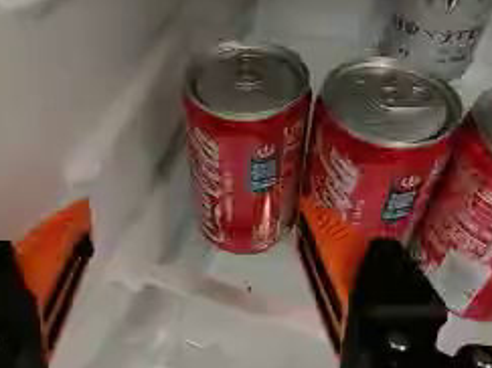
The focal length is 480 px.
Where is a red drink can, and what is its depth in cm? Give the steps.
Location: (387, 120)
Opposite edges: (314, 120), (439, 173)
Span in the image = sqrt((439 - 314)^2 + (173 - 120)^2) = 136 px
Actual span: about 5.2 cm
Depth = focal length * actual span / span in the image = 480 * 5.2 / 136 = 18.4 cm
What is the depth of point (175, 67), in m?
0.29
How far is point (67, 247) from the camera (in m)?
0.17
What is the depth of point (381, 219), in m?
0.21
